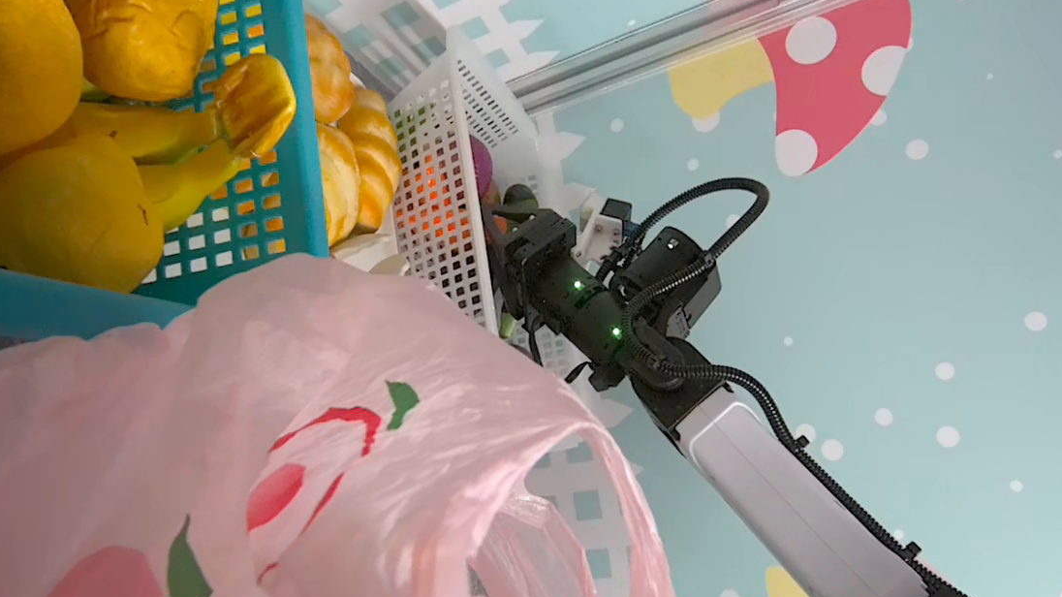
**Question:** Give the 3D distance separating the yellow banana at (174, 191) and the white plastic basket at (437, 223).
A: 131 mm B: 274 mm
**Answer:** B

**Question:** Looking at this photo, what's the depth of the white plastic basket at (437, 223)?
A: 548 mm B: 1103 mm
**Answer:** A

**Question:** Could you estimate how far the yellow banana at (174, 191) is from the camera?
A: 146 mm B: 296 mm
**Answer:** B

